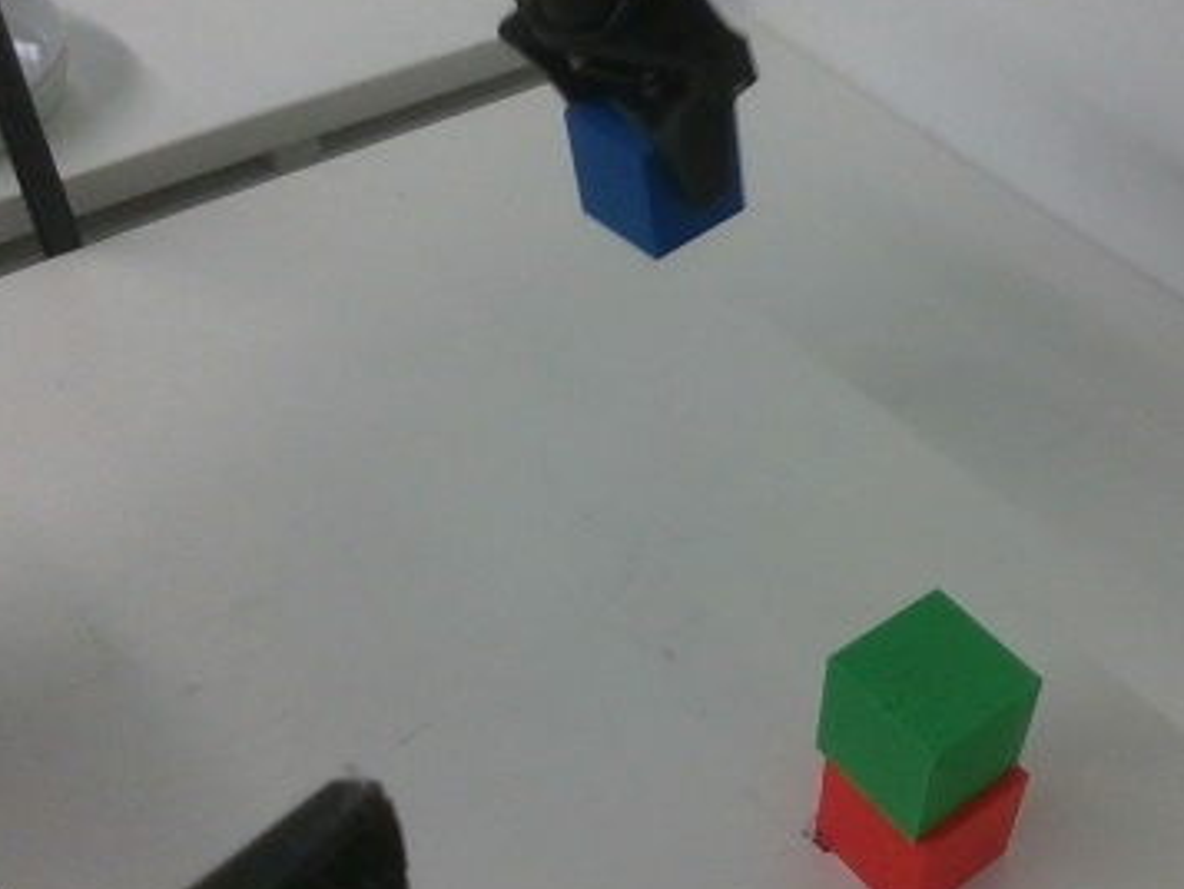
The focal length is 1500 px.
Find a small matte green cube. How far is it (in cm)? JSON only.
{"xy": [930, 691], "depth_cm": 47.0}
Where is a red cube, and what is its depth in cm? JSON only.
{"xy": [913, 874], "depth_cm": 50.7}
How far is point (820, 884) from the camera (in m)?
0.54
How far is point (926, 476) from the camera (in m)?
0.68
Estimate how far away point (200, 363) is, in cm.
69.6
